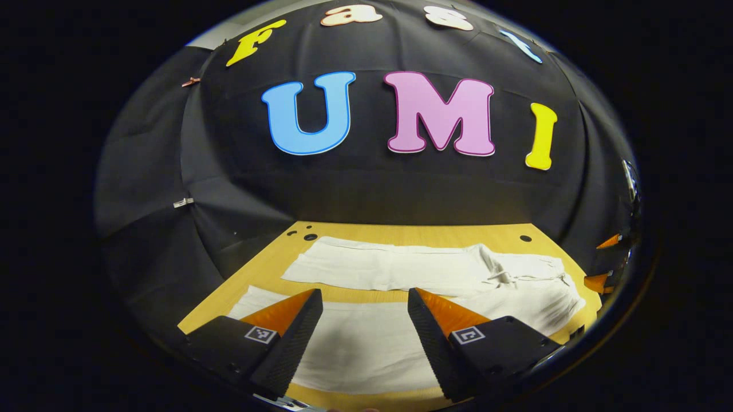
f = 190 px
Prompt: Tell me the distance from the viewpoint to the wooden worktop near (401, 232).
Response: I'd estimate 64.5 centimetres.

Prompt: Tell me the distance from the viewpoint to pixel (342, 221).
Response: I'd estimate 71.8 centimetres.

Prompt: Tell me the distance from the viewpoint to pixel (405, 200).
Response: I'd estimate 60.1 centimetres.

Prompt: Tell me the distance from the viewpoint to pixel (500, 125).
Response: I'd estimate 38.5 centimetres.

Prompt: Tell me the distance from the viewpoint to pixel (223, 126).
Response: I'd estimate 50.0 centimetres.

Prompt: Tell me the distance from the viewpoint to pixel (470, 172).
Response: I'd estimate 49.6 centimetres.

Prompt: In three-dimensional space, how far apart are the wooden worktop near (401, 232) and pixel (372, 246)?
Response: Best guess: 14.5 centimetres.

